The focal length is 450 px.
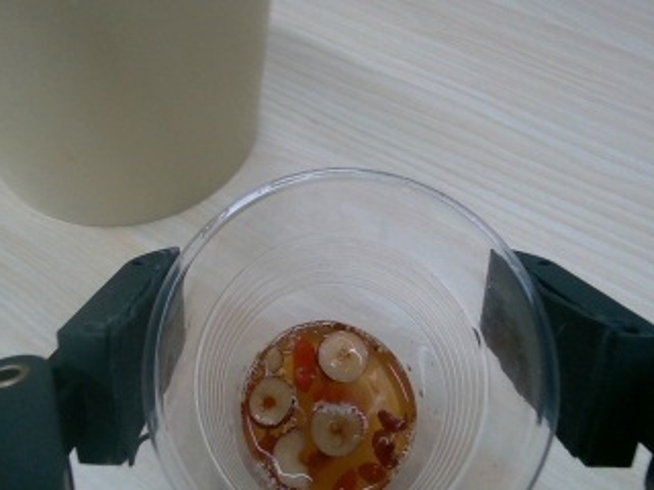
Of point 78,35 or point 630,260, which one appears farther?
point 630,260

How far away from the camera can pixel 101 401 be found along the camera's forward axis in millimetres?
65

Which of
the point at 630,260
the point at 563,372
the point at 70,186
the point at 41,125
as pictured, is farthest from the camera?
the point at 630,260

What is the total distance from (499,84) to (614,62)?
0.09m

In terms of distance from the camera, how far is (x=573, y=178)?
0.807 ft

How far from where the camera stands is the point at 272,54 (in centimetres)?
26.8

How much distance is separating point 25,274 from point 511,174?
239 millimetres

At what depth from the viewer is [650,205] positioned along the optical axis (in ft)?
0.80

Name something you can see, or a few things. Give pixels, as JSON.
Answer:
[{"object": "clear plastic cup", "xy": [352, 337]}]

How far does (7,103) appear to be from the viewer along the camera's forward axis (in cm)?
13.1

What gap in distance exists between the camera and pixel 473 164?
0.794ft

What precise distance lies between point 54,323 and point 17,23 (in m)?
0.11

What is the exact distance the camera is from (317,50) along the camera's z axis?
27.5cm

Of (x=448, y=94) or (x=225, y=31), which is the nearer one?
(x=225, y=31)

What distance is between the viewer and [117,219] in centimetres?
18.9

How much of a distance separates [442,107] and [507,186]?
0.202 ft

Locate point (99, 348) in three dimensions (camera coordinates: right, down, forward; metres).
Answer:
(-0.034, 0.015, 0.063)

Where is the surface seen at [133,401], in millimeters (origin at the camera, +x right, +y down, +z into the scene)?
(-32, 26, 70)
